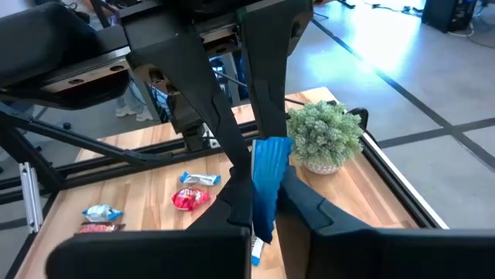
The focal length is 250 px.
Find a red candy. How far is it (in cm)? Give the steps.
Position in the image: (189, 198)
Edges: (174, 205), (203, 191)
Size in pixels = sqrt((203 - 174)^2 + (205 - 191)^2) = 32 px
True size ≈ 6.4 cm
Distance from the camera = focal length * true size / size in pixels = 250 * 6.4 / 32 = 50.0 cm
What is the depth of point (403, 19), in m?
3.249
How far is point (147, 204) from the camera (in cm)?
54.5
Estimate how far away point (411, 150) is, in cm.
158.8
